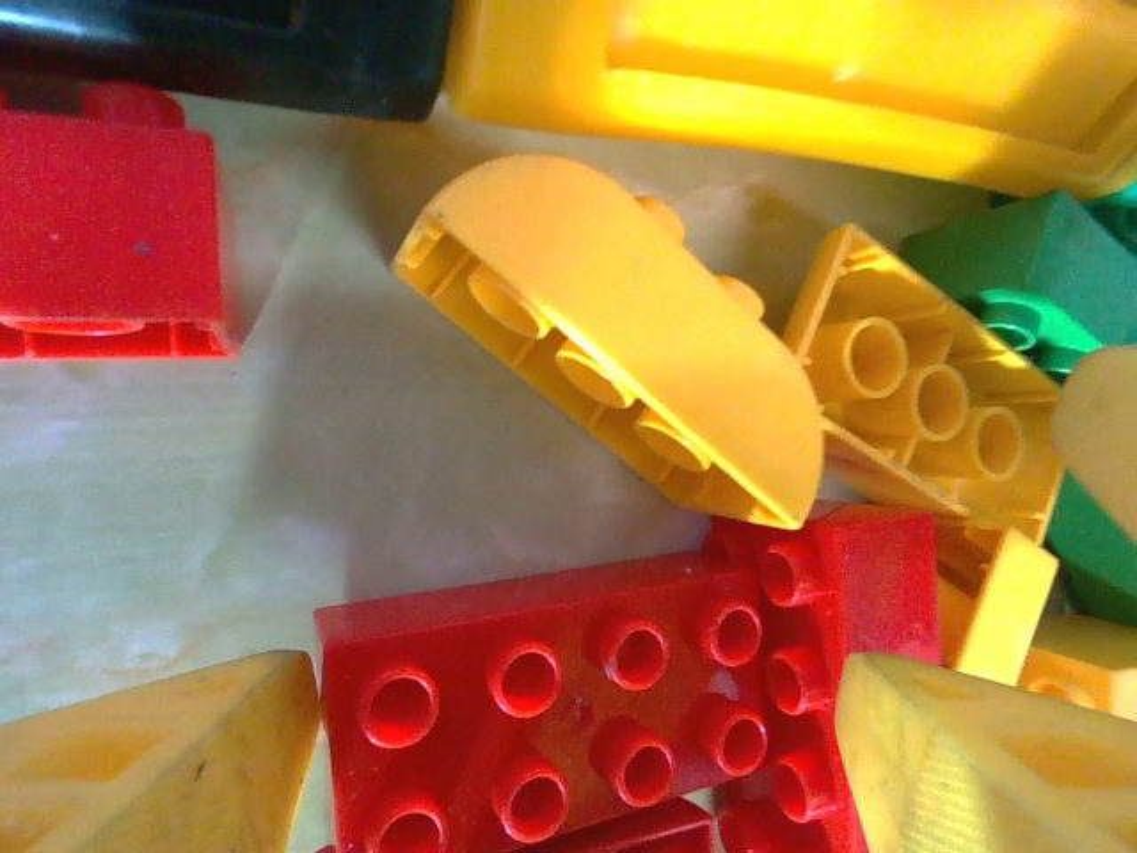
Centring the green block located at (x=1036, y=267) horizontally in the frame: does it need to travel right or left? Return JSON. Answer: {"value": "left"}
Could you work out how the hollow orange block located at (x=562, y=271) must move to reach the green block located at (x=1036, y=267), in terms of the camera's left/right, up/down and forward/back? Answer in cm. Count right and up and forward as positive. Return JSON. Answer: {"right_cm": 7.9, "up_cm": 0.8, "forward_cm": 3.2}
